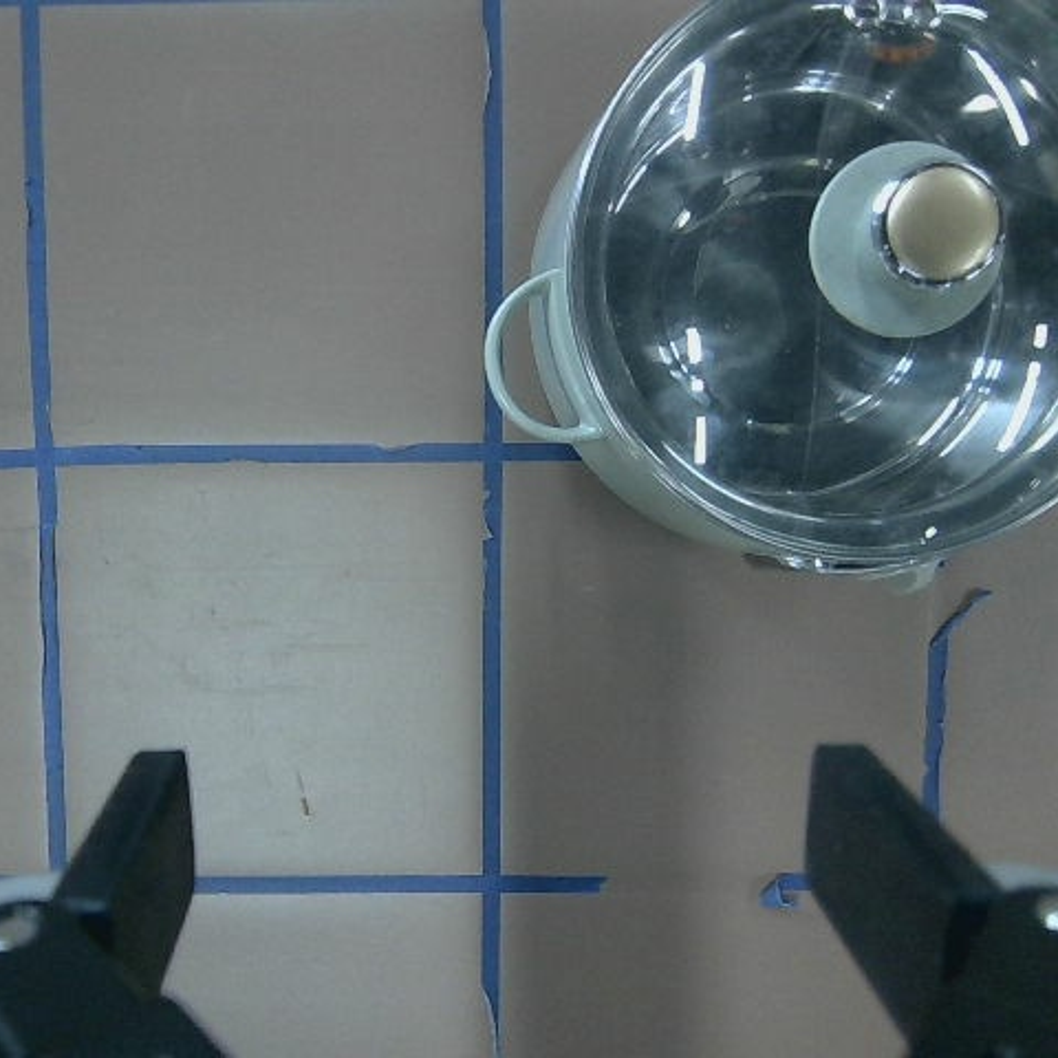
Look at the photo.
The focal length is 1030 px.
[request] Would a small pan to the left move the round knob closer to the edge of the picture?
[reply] Yes
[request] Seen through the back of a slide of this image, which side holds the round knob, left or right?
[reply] Left
